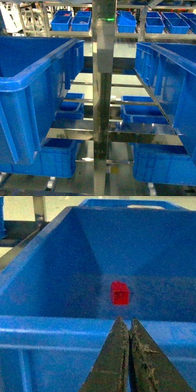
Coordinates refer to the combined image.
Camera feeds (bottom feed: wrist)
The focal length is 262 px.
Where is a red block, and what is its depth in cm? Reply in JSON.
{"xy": [120, 292], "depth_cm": 53.2}
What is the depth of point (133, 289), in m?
0.601
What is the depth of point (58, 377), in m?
0.194
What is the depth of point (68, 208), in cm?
60.1
